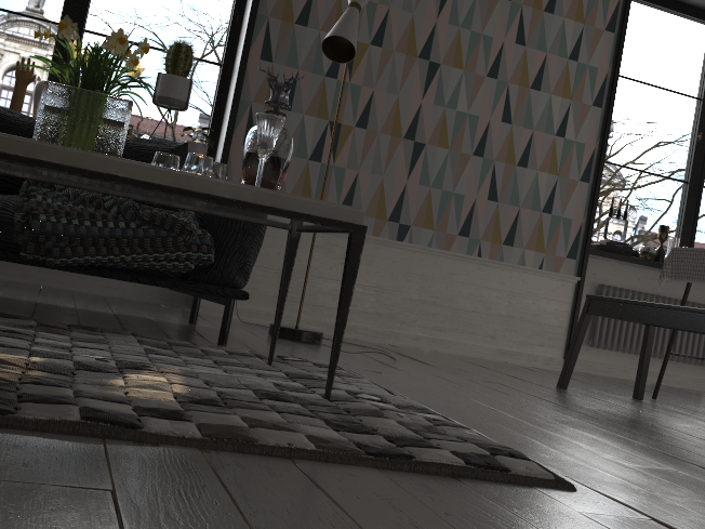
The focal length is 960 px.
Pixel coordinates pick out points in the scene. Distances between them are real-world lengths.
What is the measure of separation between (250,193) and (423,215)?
3345 millimetres

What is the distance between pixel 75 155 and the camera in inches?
87.8

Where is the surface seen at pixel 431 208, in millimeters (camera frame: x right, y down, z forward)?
(471, -333, 5635)

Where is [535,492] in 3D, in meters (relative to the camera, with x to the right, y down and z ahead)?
(0.34, 0.42, 1.77)

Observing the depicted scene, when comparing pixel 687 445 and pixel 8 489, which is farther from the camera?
pixel 687 445

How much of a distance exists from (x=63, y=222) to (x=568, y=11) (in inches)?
145

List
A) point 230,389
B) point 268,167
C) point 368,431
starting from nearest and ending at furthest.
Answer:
point 368,431 → point 230,389 → point 268,167

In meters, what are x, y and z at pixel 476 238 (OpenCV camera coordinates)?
(0.75, -0.16, 5.72)

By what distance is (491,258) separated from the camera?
5.75 metres

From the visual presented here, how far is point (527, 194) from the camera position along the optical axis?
5812mm

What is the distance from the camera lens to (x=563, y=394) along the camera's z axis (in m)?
4.16

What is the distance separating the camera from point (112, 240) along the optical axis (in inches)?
135

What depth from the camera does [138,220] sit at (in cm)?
348

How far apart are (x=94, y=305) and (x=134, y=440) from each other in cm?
302

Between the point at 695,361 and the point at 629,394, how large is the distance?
1785 mm

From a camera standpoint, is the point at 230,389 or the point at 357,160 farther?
the point at 357,160

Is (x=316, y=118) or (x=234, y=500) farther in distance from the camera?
(x=316, y=118)

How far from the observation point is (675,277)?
4764 mm

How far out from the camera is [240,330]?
15.0 ft

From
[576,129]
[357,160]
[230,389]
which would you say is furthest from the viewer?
[576,129]

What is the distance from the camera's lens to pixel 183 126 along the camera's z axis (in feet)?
117

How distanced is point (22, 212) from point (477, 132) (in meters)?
3.03

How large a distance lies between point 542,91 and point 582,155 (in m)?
0.48
